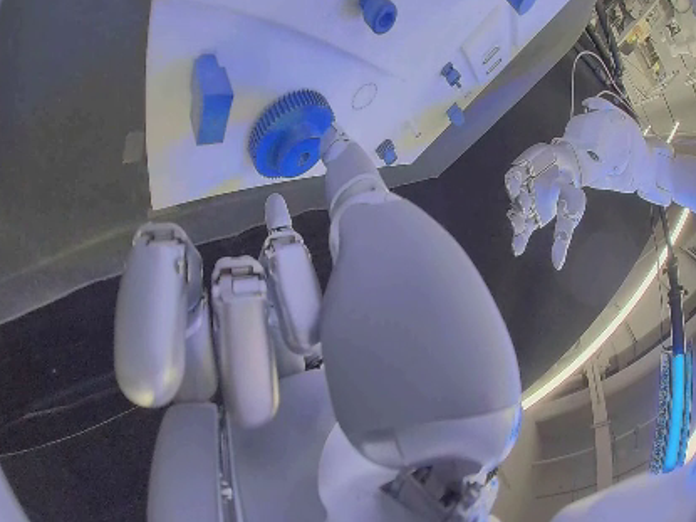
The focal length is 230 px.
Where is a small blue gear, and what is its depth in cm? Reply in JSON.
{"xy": [284, 141], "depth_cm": 12.5}
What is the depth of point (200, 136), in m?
0.073
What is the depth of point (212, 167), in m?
0.125
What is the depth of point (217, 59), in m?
0.077
